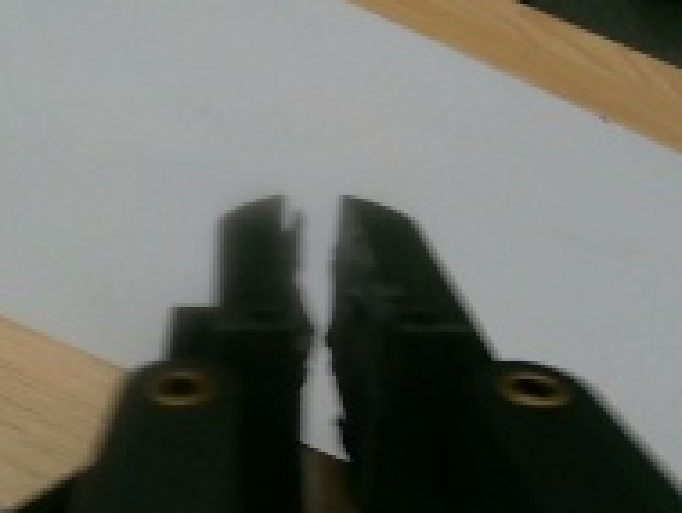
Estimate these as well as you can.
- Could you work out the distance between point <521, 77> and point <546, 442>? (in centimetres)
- They're about 36.5 centimetres apart.
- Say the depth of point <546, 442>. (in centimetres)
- Point <546, 442> sits about 6.6 centimetres away.
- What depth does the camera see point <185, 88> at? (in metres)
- It's about 0.339 metres away.
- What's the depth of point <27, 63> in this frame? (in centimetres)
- 33.9 centimetres, roughly.
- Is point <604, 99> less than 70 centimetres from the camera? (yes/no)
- yes
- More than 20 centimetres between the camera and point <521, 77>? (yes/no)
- yes
